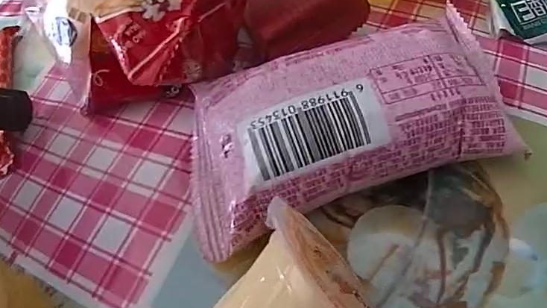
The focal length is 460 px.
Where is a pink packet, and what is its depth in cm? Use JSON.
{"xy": [315, 127], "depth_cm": 12.4}
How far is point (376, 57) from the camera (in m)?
0.13
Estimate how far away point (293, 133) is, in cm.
12.5
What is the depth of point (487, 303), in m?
0.13
